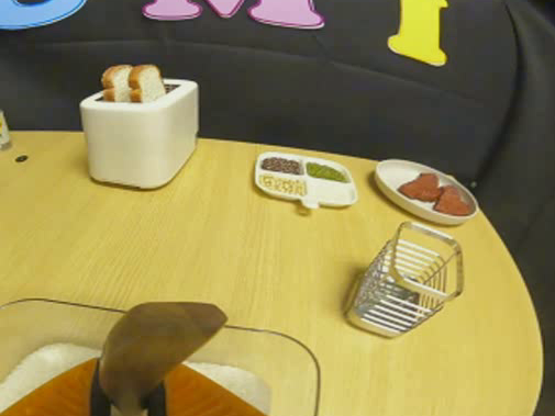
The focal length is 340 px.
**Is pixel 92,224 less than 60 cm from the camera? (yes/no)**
yes

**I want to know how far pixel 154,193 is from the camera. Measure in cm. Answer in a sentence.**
In this image, the depth of pixel 154,193 is roughly 45.5 cm.

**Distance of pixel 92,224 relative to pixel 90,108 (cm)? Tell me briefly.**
Straight-line distance, pixel 90,108 to pixel 92,224: 18.6 cm.

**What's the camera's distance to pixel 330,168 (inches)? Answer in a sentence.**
Pixel 330,168 appears at a camera distance of 24.7 in.

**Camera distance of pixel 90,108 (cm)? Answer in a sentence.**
Relative to the camera, pixel 90,108 sits at a depth of 38.3 cm.

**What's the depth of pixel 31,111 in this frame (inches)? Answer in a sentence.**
Seen from the camera, pixel 31,111 lies at a depth of 25.1 in.

